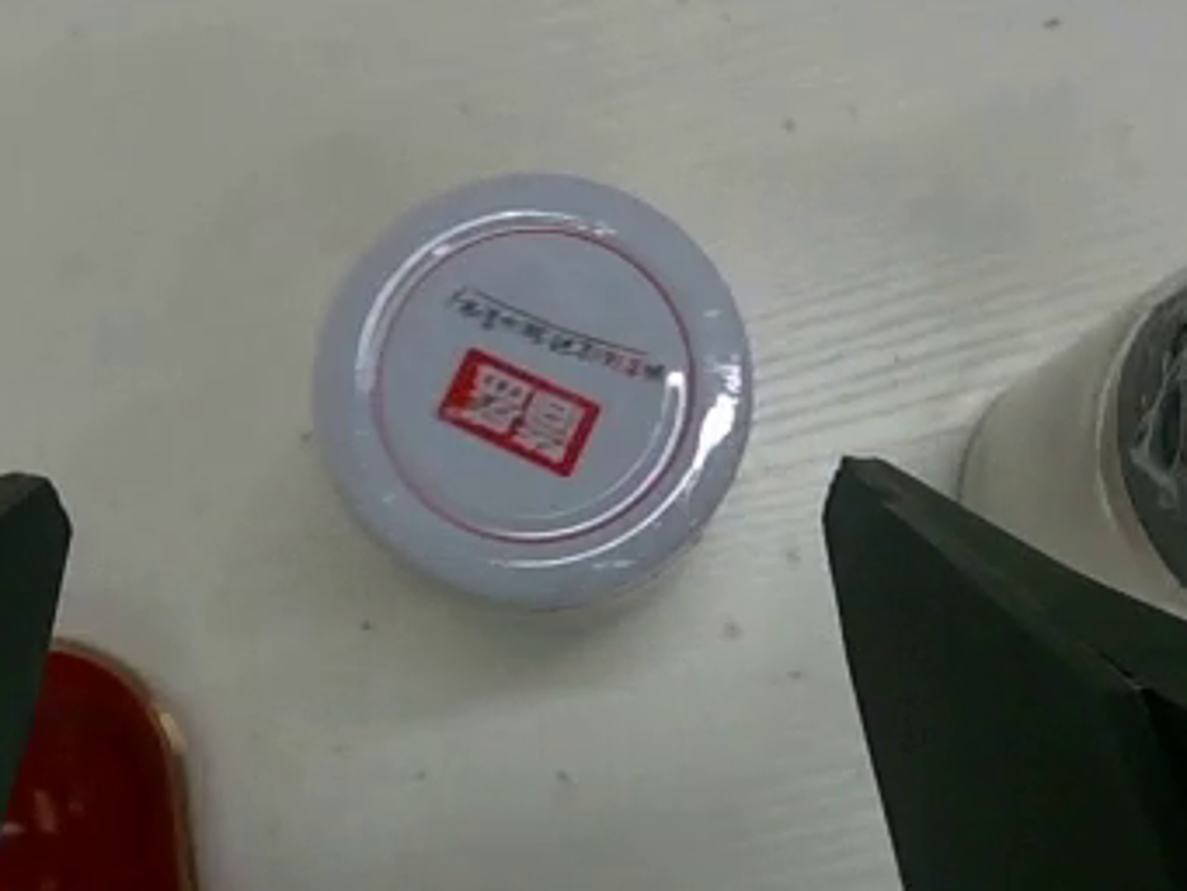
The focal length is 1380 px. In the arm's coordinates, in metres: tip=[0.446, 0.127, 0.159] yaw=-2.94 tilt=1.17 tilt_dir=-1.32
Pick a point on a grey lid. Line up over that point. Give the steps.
Grey lid: pixel (530, 388)
Spot straight below the gripper: (486, 545)
Offset right in the image ≈ 0.008 m
Offset up in the image ≈ 0.022 m
Image right, in the arm's axes = (cos(yaw), sin(yaw)) = (cos(-2.94), sin(-2.94)) = (-0.980, -0.200)
Image up, in the arm's axes = (-sin(yaw), cos(yaw)) = (0.200, -0.980)
Move = offset right * image right + offset up * image up = 0.008 * (-0.980, -0.200) + 0.022 * (0.200, -0.980) = (-0.003, -0.023) m
Goal = tip + move = (0.446, 0.127) + (-0.003, -0.023) = (0.443, 0.104) m
Length of the move = sqrt((-0.003)^2 + (-0.023)^2) = 0.023 m
Lined up before moving (within 0.02 m)? 0.023 >= 0.02, so no
